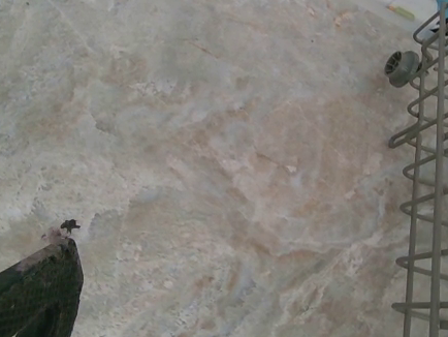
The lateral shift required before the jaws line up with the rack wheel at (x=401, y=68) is 116 mm to the right.
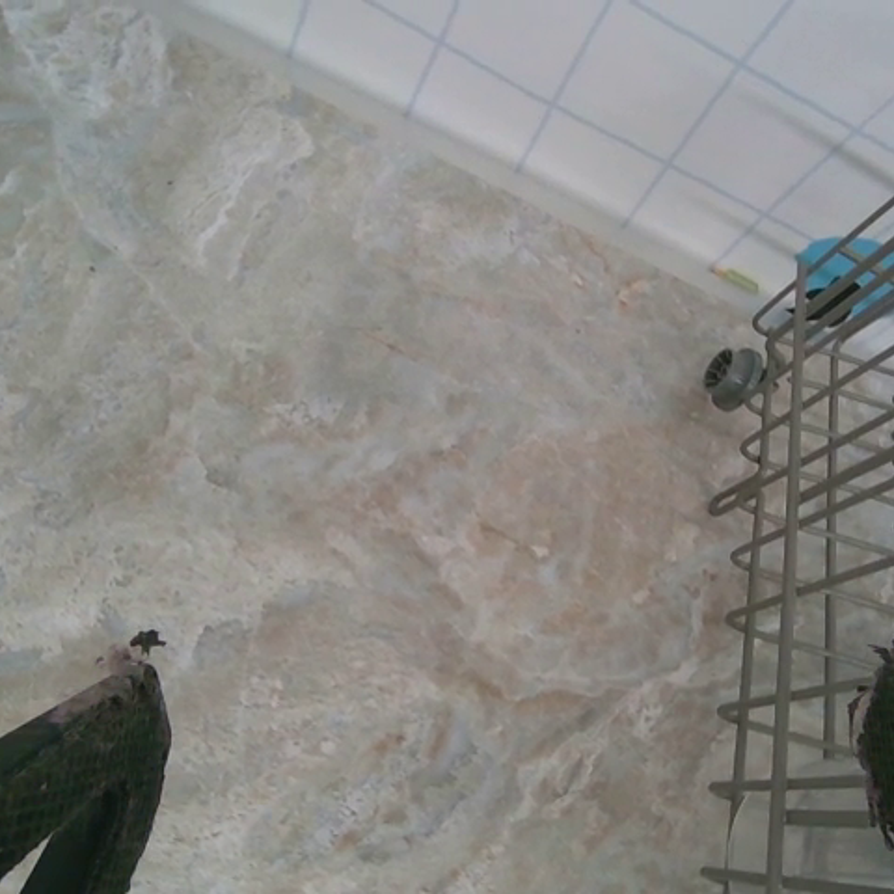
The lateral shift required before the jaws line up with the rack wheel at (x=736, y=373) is 117 mm to the right.
